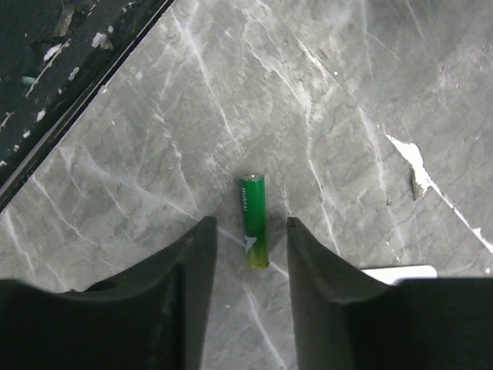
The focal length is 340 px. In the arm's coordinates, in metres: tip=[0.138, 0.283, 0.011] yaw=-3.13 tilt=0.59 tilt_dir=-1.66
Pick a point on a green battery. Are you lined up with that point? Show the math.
Green battery: pixel (253, 184)
Spot straight below the gripper: (249, 225)
Offset right in the image ≈ 0.002 m
Offset up in the image ≈ 0.020 m
Image right, in the arm's axes = (cos(yaw), sin(yaw)) = (cos(-3.13), sin(-3.13)) = (-1.000, -0.012)
Image up, in the arm's axes = (-sin(yaw), cos(yaw)) = (0.012, -1.000)
Move = offset right × image right + offset up × image up = 0.002 × (-1.000, -0.012) + 0.020 × (0.012, -1.000) = (-0.002, -0.020) m
Goal = tip + move = (0.138, 0.283) + (-0.002, -0.020) = (0.136, 0.263) m
Distance to move = √((-0.002)² + (-0.020)²) = 0.02010 m
Lined up (within 0.02 m)? 0.02010 ≥ 0.02, so no
